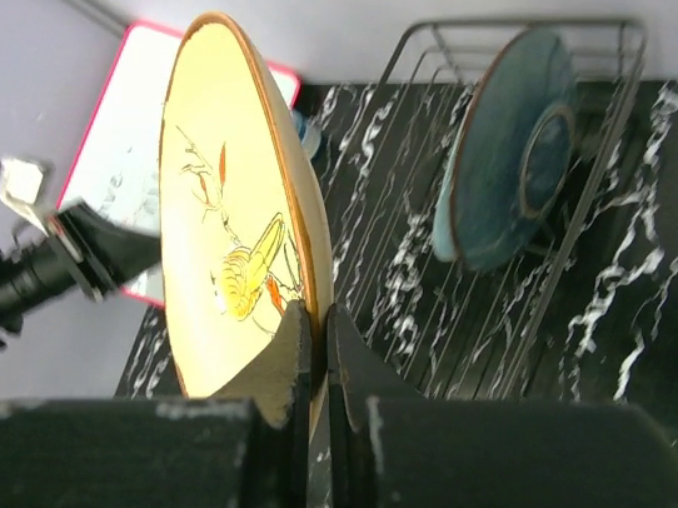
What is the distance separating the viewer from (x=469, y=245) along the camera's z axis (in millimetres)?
390

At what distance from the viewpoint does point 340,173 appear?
708mm

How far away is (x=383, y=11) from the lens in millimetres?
541

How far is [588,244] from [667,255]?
0.217 ft

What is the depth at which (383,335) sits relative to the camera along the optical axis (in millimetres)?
593

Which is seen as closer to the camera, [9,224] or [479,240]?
[479,240]

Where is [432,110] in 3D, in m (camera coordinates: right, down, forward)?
(0.122, -0.188, 0.643)

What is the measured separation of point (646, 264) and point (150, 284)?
2.105 ft

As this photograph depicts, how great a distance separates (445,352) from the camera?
542 mm

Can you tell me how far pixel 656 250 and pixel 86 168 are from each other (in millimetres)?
767

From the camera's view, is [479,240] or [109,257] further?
[109,257]

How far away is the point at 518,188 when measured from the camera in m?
0.40

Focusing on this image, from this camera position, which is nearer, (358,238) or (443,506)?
(443,506)

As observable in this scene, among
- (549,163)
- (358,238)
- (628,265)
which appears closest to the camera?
(549,163)

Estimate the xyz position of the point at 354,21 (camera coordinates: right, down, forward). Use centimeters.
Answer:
(1.8, -27.7, 58.0)

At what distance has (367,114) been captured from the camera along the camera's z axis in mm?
710

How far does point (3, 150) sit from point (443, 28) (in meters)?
0.65

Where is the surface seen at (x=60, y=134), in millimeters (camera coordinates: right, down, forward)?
(-445, -191, 764)

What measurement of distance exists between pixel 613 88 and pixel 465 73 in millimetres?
169

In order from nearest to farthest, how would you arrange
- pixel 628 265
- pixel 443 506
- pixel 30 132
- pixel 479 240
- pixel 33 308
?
1. pixel 443 506
2. pixel 479 240
3. pixel 628 265
4. pixel 33 308
5. pixel 30 132

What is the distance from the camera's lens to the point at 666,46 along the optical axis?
17.51 inches

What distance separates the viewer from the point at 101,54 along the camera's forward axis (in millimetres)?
783

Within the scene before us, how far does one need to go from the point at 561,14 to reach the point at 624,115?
0.377 ft
